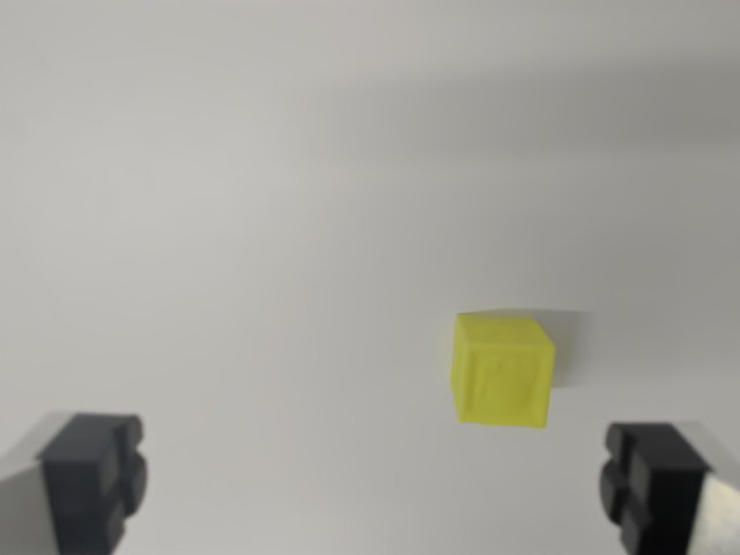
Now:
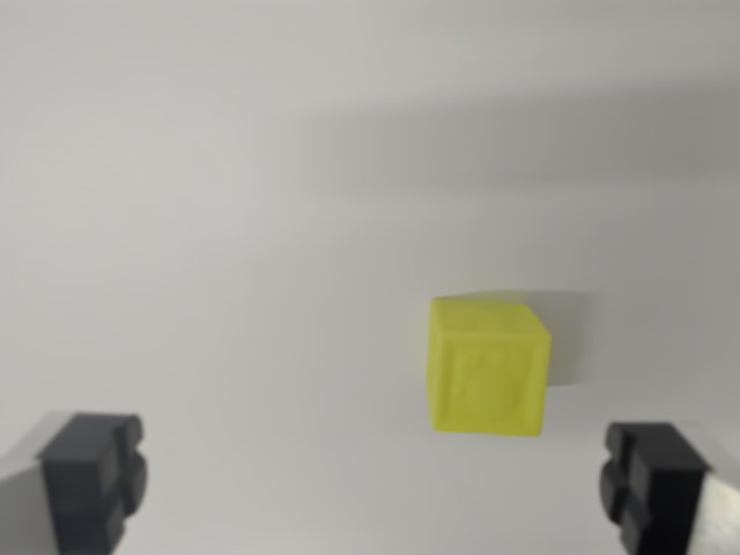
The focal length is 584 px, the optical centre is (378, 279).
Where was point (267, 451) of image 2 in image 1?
[317, 439]
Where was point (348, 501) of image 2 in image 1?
[384, 482]
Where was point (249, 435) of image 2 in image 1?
[302, 426]
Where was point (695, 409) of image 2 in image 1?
[675, 408]
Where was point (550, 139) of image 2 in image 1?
[556, 187]
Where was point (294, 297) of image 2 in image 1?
[343, 312]
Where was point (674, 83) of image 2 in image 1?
[656, 144]
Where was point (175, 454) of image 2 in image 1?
[240, 441]
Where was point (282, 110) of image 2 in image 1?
[339, 162]
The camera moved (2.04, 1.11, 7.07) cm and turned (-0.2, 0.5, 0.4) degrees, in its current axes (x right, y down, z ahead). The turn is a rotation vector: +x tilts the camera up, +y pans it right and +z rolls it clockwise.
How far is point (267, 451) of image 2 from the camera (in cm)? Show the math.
In image 1: (317, 439)
Lens distortion: small
Corrected for the turn = (317, 439) rotated by (0.2, -0.5, -0.4) degrees = (313, 437)
Parallax in x = 313 - 267 = 46 px
Pixels from centre = 313 - 378 = -65 px
Depth = (focal length × move right - pixels from centre × move ahead) / parallax = (584 × 2.04 - (-65) × 7.07) / 46 = (1191.36 - (-459.55)) / 46 = 1650.91 / 46 = 35.9 cm
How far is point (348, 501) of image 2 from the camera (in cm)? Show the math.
In image 1: (384, 482)
Lens distortion: small
Corrected for the turn = (384, 482) rotated by (0.2, -0.5, -0.4) degrees = (380, 480)
Parallax in x = 380 - 348 = 32 px
Pixels from centre = 380 - 378 = 2 px
Depth = (focal length × move right - pixels from centre × move ahead) / parallax = (584 × 2.04 - 2 × 7.07) / 32 = (1191.36 - 14.14) / 32 = 1177.22 / 32 = 36.8 cm
